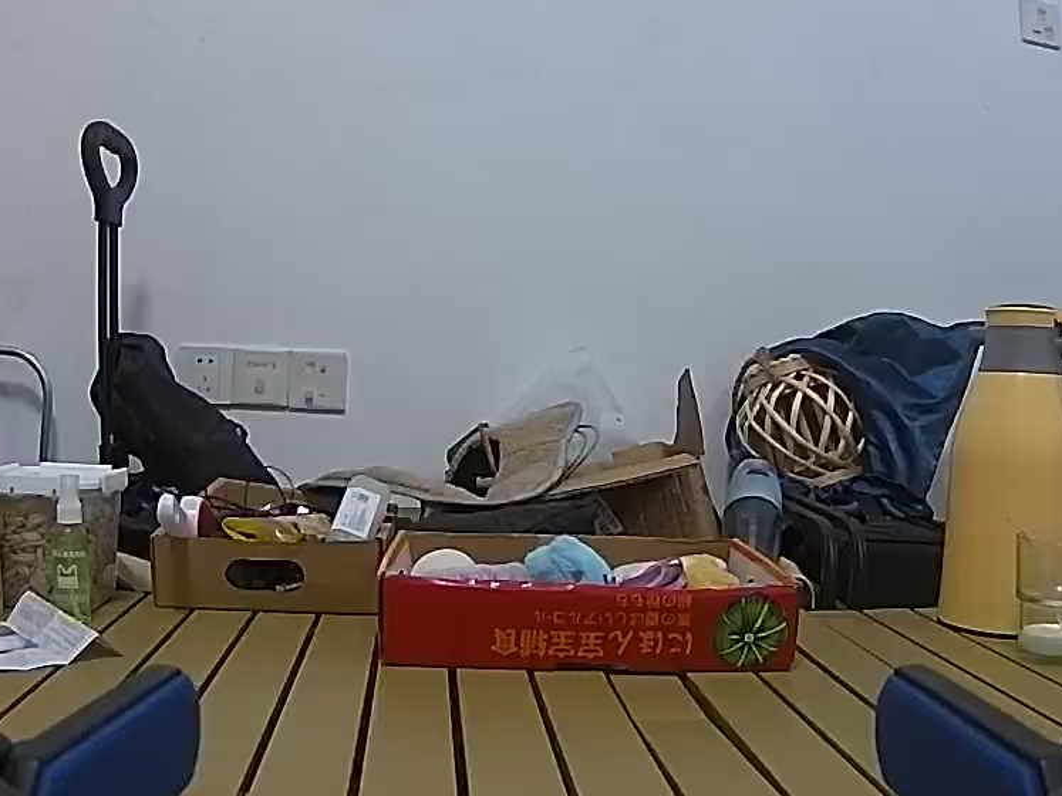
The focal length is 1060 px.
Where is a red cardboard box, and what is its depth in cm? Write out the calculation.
Pixel: (589, 624)
Endpoints: (379, 597), (797, 609)
Size in the image = √((797 − 379)² + (609 − 597)²) = 418 px
True size ≈ 32.4 cm
Distance = focal length × true size ÷ size in the image = 1060 × 32.4 ÷ 418 = 82.2 cm
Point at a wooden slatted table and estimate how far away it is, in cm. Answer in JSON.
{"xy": [489, 745], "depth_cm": 62.7}
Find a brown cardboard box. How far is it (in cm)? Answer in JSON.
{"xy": [262, 573], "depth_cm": 94.2}
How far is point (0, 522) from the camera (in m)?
0.845
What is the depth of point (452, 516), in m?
1.107
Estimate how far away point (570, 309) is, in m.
1.585
